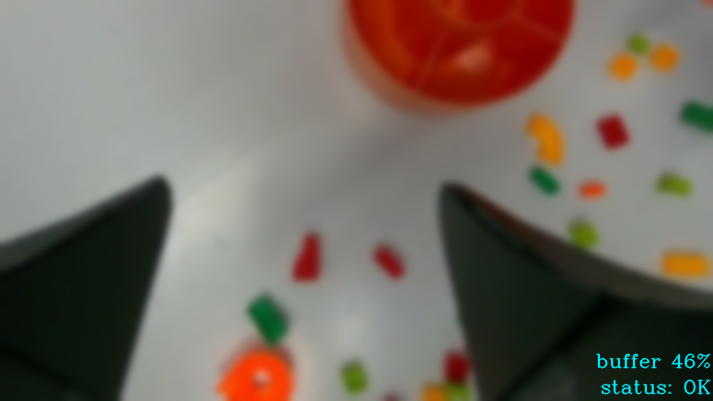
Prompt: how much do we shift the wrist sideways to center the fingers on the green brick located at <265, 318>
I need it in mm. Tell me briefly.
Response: Just about 37 millimeters to the left.

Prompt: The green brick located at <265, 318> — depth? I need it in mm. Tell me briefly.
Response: It's 359 millimeters away.

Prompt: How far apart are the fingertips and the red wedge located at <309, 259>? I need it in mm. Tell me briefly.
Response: About 230 millimeters from the red wedge located at <309, 259>.

